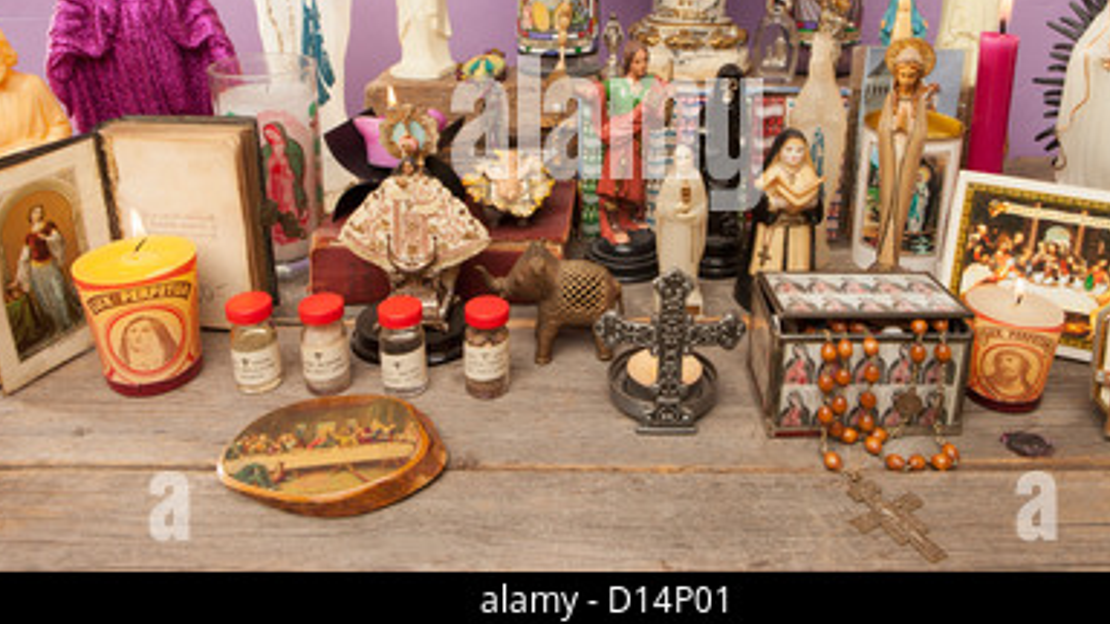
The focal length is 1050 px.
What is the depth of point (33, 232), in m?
0.590
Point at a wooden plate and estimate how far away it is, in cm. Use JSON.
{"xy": [333, 455], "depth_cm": 51.3}
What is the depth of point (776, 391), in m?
0.537
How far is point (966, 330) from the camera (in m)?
0.543
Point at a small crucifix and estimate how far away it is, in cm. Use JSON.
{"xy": [672, 348], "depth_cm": 54.7}
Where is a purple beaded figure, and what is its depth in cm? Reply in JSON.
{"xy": [131, 18], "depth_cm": 71.3}
